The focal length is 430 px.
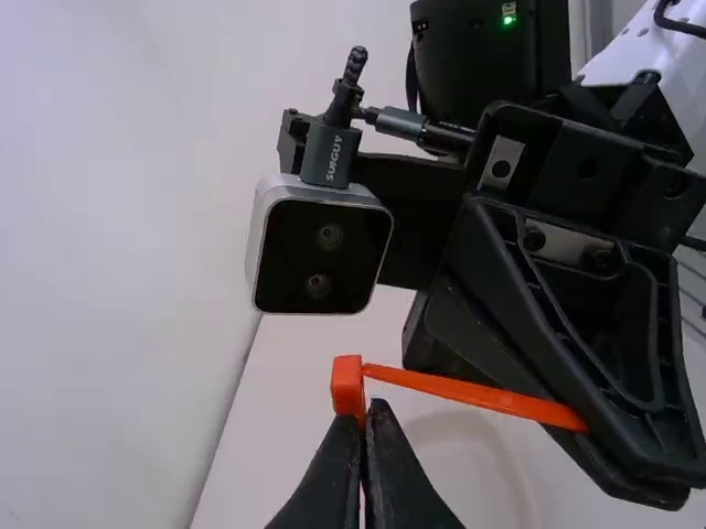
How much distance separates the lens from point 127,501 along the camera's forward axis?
0.459 m

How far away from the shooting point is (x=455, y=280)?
133 millimetres

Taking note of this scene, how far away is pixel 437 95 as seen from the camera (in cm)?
20.4

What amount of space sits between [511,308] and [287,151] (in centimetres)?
9.2

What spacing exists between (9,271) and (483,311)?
1.496 feet

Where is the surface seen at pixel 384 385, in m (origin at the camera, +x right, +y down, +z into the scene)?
(0.032, 0.174, 0.643)

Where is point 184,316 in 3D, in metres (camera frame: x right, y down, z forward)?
(-0.277, 0.075, 0.668)

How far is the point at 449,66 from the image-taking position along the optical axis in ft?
0.642

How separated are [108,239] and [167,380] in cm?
20.2

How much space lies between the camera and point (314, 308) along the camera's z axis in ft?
0.478

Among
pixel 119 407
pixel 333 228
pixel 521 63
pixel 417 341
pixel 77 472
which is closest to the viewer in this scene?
pixel 333 228

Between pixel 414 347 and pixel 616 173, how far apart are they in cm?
8.8

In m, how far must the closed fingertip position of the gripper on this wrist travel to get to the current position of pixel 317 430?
0.548

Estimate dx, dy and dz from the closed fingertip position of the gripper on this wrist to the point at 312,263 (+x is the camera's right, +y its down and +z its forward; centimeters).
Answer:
(-1.6, -3.6, 4.3)

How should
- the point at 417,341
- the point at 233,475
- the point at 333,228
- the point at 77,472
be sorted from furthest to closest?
the point at 233,475
the point at 77,472
the point at 417,341
the point at 333,228

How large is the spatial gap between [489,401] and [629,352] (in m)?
0.048

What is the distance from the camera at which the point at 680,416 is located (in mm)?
88

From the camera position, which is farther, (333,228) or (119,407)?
(119,407)

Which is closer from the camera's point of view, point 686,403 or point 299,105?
point 686,403

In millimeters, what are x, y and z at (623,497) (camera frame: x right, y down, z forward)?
(48, 42, 78)

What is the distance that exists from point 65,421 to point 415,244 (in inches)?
16.90

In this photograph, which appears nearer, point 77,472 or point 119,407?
point 77,472

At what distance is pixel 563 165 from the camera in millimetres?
134

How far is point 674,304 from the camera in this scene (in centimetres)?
11.4

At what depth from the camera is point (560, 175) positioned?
135mm

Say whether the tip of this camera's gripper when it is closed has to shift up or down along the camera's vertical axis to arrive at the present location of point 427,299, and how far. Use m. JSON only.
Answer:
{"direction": "up", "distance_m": 0.024}

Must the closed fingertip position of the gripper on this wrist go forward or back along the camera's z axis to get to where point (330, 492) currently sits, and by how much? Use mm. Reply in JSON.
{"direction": "back", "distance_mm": 36}
